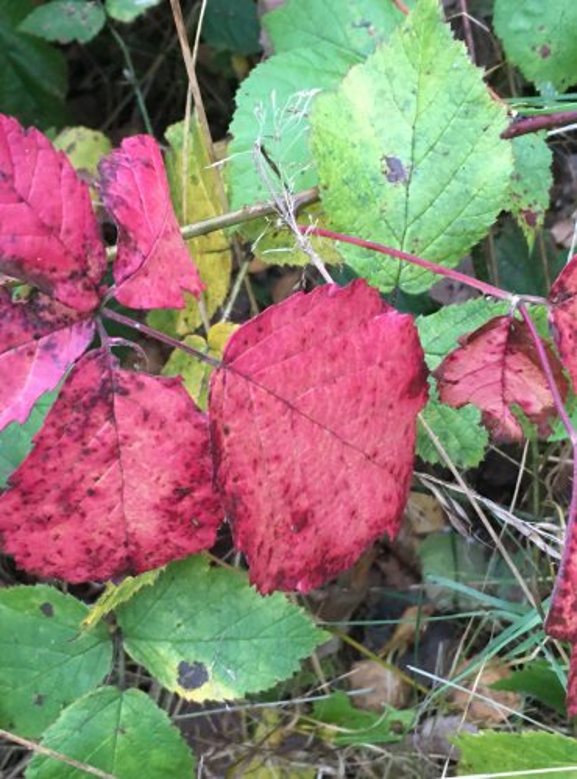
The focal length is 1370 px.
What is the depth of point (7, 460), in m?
0.377
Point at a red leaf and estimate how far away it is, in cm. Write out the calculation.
Pixel: (317, 430)
Edges: (286, 589), (351, 284)
Size in the image = √((351 − 286)² + (589 − 284)²) = 312 px
True size ≈ 7.0 cm
Depth = focal length × true size ÷ size in the image = 1370 × 7.0 ÷ 312 = 30.7 cm
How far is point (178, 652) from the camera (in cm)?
37.7
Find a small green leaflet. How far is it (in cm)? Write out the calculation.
Pixel: (214, 633)
Edges: (117, 616), (314, 648)
Size in the image = √((314 − 117)² + (648 − 616)²) = 200 px
True size ≈ 5.5 cm
Depth = focal length × true size ÷ size in the image = 1370 × 5.5 ÷ 200 = 37.7 cm
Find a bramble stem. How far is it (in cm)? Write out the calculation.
Pixel: (423, 265)
Edges: (301, 225), (545, 303)
Size in the image = √((545 − 301)² + (303 − 225)²) = 256 px
True size ≈ 5.8 cm
Depth = focal length × true size ÷ size in the image = 1370 × 5.8 ÷ 256 = 31.0 cm
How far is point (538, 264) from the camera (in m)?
0.457
